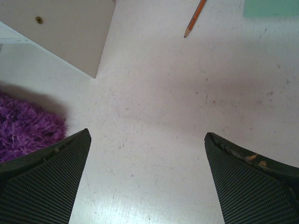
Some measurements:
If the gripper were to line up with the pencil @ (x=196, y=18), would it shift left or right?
Relative to the end effector, the pencil @ (x=196, y=18) falls on the right.

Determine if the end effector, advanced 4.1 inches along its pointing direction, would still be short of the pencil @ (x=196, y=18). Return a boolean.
True

